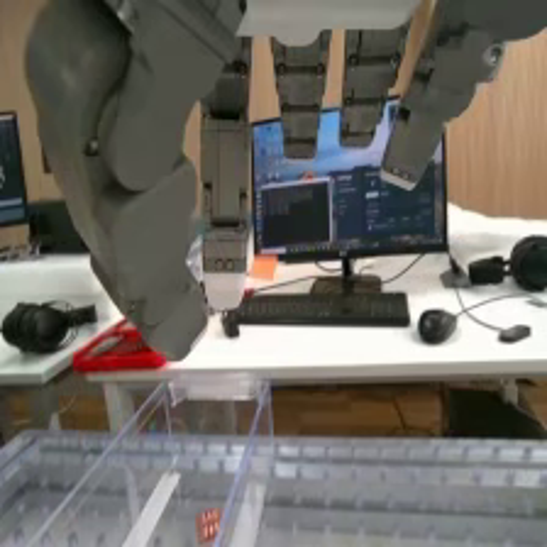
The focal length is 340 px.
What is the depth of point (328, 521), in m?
0.250
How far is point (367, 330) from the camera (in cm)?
72.6
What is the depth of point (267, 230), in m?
1.023
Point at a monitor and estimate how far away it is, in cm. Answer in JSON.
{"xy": [330, 206], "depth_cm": 96.3}
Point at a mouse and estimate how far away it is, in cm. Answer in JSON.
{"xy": [435, 328], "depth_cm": 63.8}
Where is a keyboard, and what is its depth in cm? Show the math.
Location: (374, 308)
Edge pixels: (240, 310), (406, 310)
Size in the image = 406 − 240 = 166 px
Physical size ≈ 40.9 cm
Distance from the camera = focal length × physical size / size in the image = 340 × 40.9 / 166 = 83.8 cm
